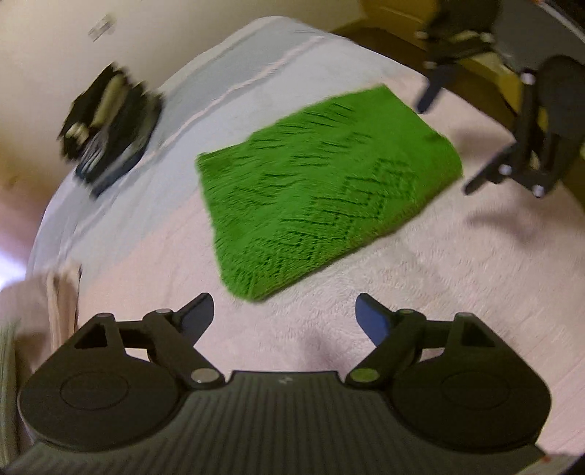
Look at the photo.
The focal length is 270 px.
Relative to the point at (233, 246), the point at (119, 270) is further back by 12.2 centimetres.
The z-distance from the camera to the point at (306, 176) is 30.1 centimetres.
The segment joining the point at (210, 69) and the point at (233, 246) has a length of 67.2 centimetres.
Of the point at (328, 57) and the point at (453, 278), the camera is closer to the point at (453, 278).
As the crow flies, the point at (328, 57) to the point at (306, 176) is 31.9 centimetres.
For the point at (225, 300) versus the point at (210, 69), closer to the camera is the point at (225, 300).
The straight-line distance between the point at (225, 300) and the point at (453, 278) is 23.8 centimetres.
